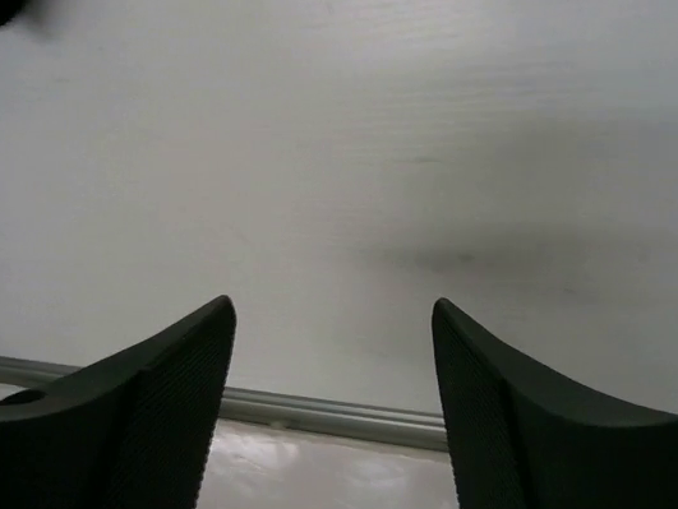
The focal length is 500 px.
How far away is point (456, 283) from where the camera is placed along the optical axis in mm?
254

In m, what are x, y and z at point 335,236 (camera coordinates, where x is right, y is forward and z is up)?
(-0.002, 0.264, 0.009)

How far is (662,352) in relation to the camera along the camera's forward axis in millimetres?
234

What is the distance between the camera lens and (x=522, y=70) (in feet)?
0.65

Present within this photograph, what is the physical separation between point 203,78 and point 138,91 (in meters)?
0.04

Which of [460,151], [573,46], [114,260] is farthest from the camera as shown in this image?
[114,260]

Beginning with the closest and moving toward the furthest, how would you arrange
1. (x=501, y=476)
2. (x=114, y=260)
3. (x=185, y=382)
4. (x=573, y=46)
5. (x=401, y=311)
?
(x=501, y=476), (x=185, y=382), (x=573, y=46), (x=401, y=311), (x=114, y=260)

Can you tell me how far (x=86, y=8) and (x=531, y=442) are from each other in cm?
28.1

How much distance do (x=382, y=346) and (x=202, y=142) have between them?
0.494 feet

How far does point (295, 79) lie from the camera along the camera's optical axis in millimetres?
231

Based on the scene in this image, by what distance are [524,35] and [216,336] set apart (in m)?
0.16

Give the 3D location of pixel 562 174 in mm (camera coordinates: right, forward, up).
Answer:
(96, 212, 35)

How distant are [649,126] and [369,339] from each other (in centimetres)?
17.5

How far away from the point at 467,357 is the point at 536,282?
0.502 feet

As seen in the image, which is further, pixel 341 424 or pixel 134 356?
pixel 341 424

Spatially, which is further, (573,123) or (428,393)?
(428,393)

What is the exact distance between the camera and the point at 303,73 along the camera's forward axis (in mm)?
229

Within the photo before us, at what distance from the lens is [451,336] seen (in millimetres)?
121

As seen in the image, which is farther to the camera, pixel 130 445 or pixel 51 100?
pixel 51 100

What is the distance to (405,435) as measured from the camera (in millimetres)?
316

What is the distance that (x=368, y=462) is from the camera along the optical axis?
0.33 metres

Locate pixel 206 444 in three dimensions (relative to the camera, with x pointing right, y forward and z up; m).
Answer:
(-0.033, 0.126, -0.048)

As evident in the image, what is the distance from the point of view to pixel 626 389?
25.0 cm
